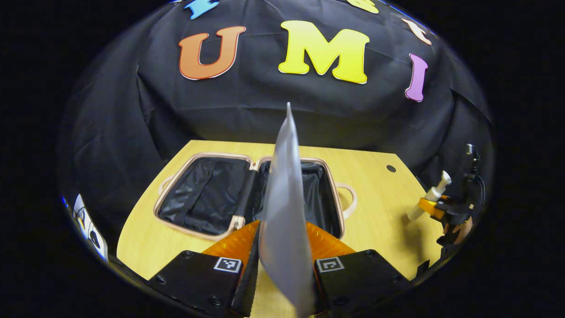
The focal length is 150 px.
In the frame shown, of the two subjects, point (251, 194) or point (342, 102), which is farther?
point (342, 102)

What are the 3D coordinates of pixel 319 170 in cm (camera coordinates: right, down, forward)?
(11.7, 4.1, 45.1)

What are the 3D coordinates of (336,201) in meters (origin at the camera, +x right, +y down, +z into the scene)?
(0.130, 0.116, 0.324)

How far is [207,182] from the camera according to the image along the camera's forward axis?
1.180 feet

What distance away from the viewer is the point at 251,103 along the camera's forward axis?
509 mm

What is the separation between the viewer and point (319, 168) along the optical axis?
45.3 centimetres

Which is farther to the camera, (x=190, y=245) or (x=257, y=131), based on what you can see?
(x=257, y=131)

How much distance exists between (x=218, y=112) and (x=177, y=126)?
254mm

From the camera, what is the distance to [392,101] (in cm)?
45.8

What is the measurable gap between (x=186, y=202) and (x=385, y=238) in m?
0.55

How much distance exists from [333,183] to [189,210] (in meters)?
0.38

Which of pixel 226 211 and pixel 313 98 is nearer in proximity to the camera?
pixel 226 211

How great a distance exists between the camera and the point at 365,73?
1.315ft

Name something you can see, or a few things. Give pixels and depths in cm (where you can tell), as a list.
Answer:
- pale wooden table (380, 212): 35.4 cm
- bottle (431, 196)
- flat silver-grey sachet (285, 212)

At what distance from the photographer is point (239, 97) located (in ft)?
1.61

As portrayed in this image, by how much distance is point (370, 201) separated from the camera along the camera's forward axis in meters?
0.39

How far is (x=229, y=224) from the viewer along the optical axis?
267 millimetres

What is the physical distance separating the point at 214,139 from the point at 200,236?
49.4 cm
